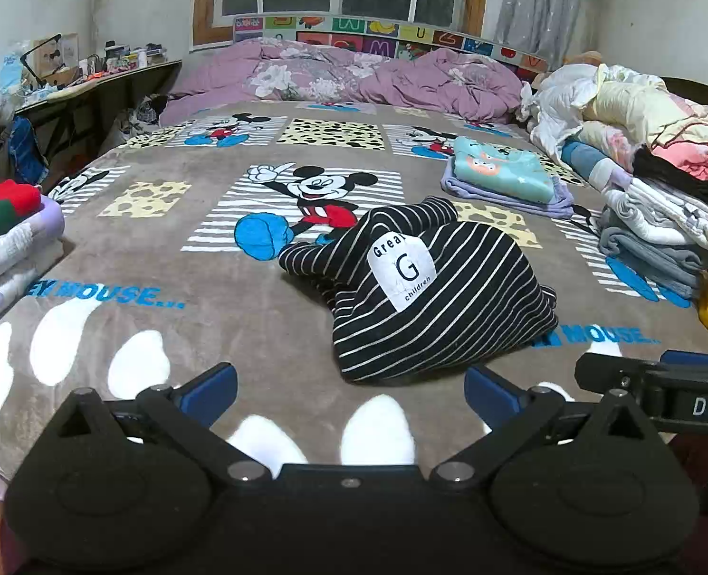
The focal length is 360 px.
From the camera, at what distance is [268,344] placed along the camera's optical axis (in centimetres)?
31.2

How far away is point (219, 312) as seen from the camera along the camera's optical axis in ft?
1.104

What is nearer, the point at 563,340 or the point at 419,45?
the point at 563,340

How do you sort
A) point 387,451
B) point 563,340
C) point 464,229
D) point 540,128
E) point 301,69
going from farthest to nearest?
point 301,69 → point 540,128 → point 563,340 → point 464,229 → point 387,451

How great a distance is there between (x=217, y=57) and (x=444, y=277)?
5.804ft

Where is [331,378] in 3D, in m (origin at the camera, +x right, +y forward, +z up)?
(-0.019, 0.293, -0.077)

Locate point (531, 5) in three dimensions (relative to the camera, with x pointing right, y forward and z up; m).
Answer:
(0.965, 1.268, 1.520)

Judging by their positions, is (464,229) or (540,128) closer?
(464,229)

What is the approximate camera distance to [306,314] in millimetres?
350

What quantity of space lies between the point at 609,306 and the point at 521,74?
1762 mm

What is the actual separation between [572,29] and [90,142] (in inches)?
114.95

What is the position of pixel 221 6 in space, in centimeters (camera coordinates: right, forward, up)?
(-71.6, 136.6, 152.2)

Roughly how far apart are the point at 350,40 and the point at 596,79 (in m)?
1.225

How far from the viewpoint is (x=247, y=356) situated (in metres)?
0.300

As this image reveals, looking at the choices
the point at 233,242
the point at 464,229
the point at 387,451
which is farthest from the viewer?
the point at 233,242

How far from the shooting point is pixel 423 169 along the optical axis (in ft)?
2.365

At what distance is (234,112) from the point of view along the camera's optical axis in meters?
1.097

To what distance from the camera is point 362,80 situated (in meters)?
1.356

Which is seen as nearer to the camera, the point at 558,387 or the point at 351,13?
the point at 558,387

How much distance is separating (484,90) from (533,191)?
107.7cm

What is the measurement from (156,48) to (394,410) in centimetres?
211.6

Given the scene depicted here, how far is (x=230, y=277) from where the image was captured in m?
0.382

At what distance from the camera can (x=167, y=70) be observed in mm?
1527
